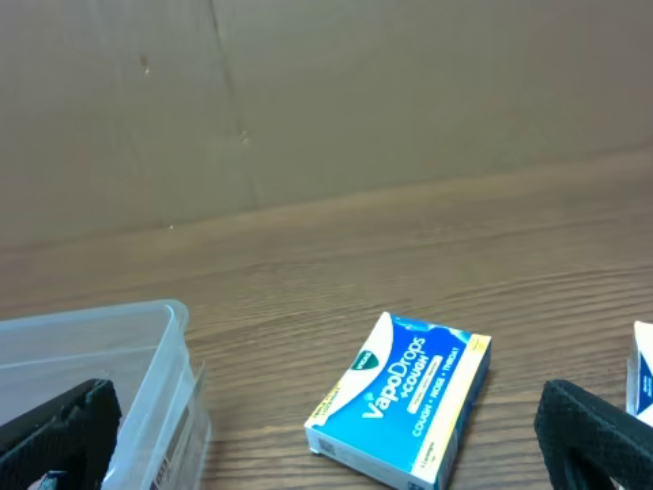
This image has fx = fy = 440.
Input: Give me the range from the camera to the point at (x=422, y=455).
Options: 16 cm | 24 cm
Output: 24 cm
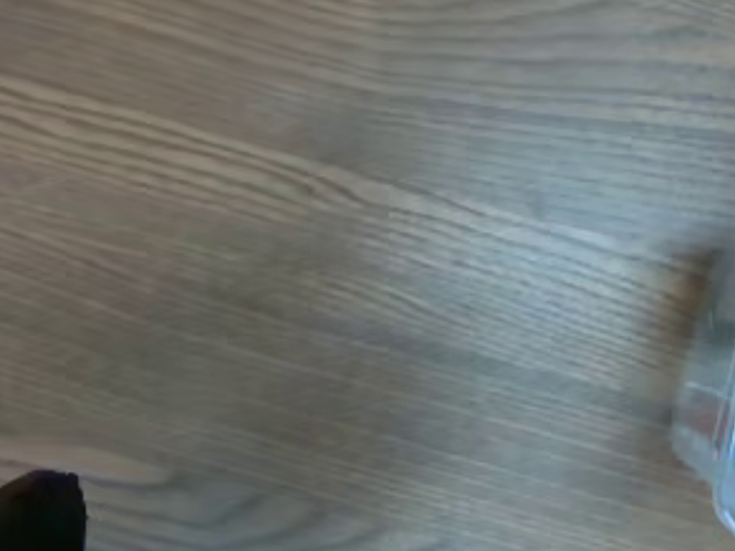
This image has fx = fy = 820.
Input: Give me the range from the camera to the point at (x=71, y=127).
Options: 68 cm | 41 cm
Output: 41 cm
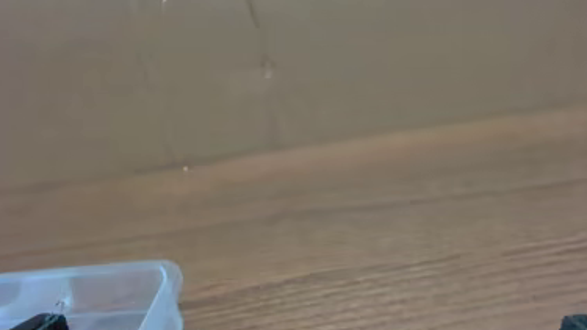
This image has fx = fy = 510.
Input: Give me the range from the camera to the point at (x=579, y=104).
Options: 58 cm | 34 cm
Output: 58 cm
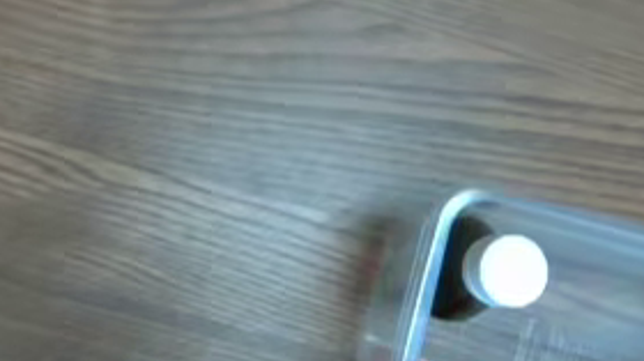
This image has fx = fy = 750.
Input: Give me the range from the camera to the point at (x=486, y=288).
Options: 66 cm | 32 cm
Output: 32 cm
